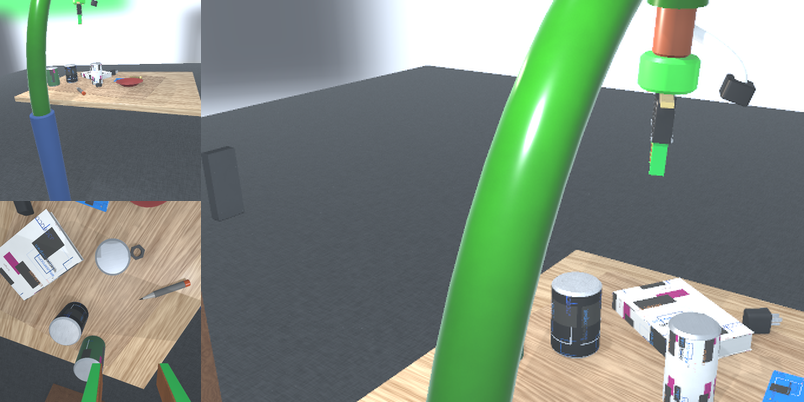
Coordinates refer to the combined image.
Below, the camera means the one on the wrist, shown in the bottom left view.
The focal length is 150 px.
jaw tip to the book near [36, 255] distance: 37 cm
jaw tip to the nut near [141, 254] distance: 33 cm
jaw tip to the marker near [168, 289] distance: 34 cm
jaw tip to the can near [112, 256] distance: 22 cm
